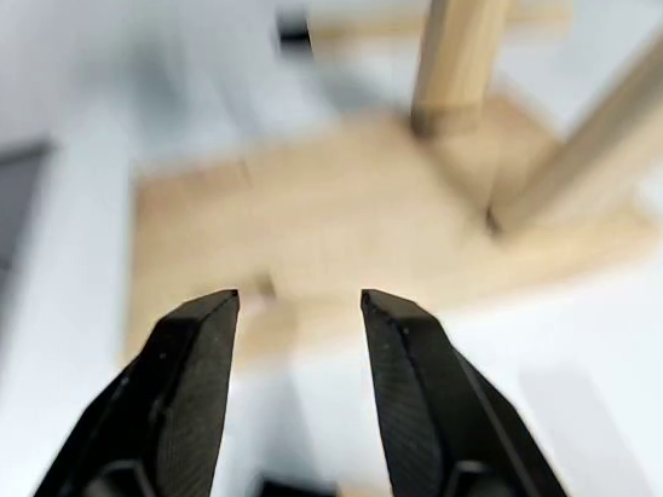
Question: Please report the distance between the lens and the point at (630,175).
Answer: 12.4 cm

Question: Depth of the point at (476,69) minus depth of the point at (299,400)?
Answer: 5.6 cm

Question: What's the range from the camera to the point at (572,246)?
Answer: 16.1 cm

Question: Now find how far the point at (616,236) is from the point at (572,246).
Answer: 2.1 cm

